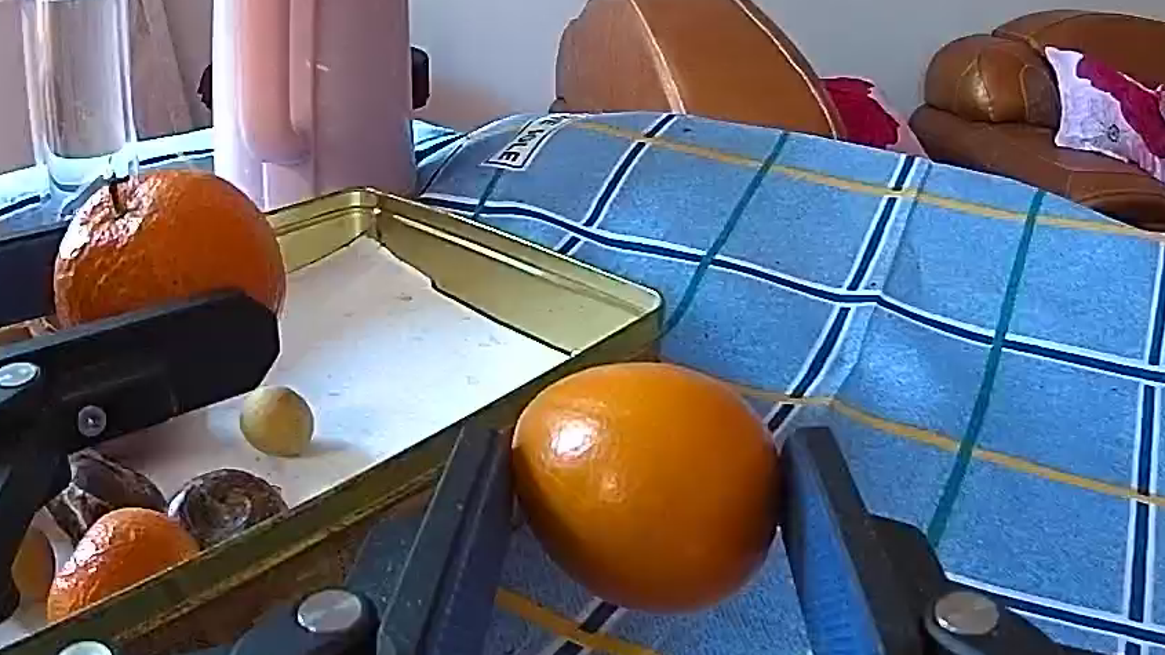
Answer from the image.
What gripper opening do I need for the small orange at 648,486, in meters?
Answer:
approx. 0.036 meters
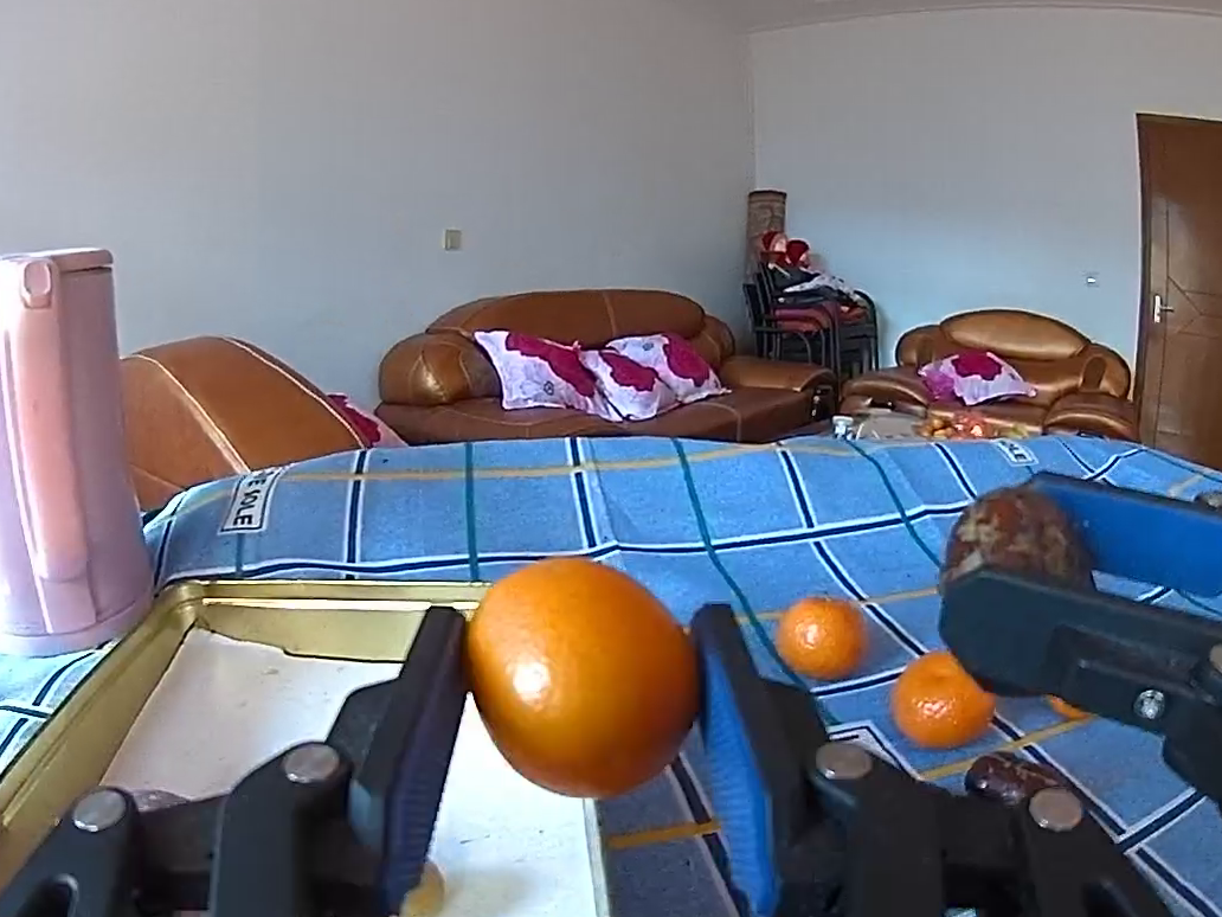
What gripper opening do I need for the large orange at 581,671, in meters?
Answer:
approx. 0.033 meters
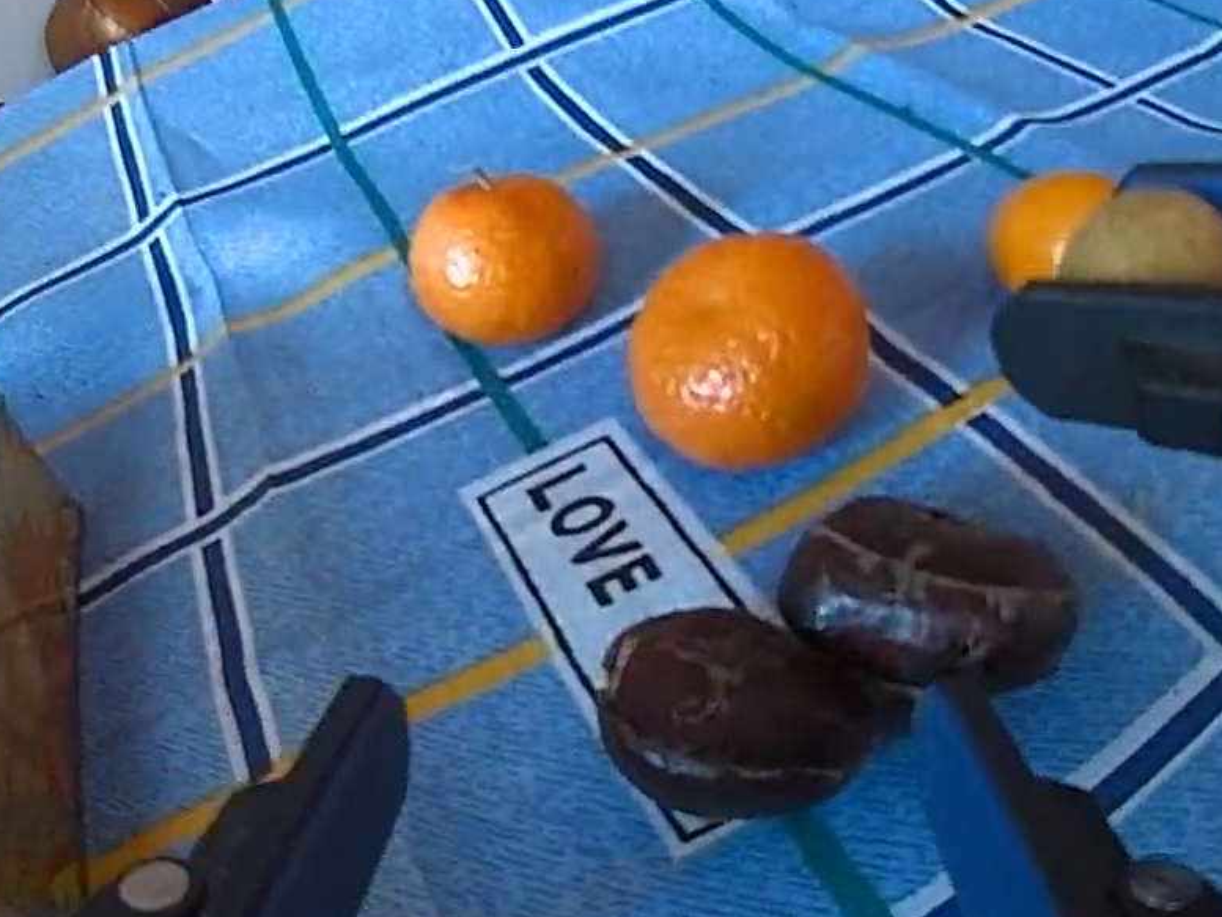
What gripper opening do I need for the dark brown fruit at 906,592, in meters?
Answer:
approx. 0.024 meters
